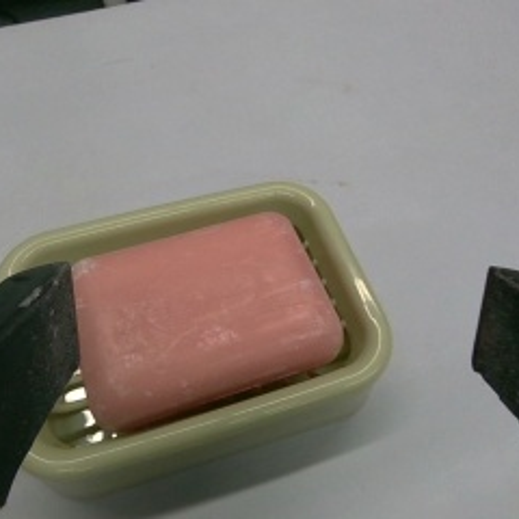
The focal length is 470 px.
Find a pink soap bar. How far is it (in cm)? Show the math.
Pixel: (208, 318)
Edge pixels: (179, 236), (223, 396)
Apparent size = sqrt((223 - 179)^2 + (396 - 236)^2) = 166 px
Actual size: about 5.1 cm
Depth = focal length * actual size / apparent size = 470 * 5.1 / 166 = 14.4 cm
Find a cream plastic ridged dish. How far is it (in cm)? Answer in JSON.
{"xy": [89, 461], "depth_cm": 12.9}
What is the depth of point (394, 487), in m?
0.16
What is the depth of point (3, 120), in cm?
24.2
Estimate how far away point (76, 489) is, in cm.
14.2
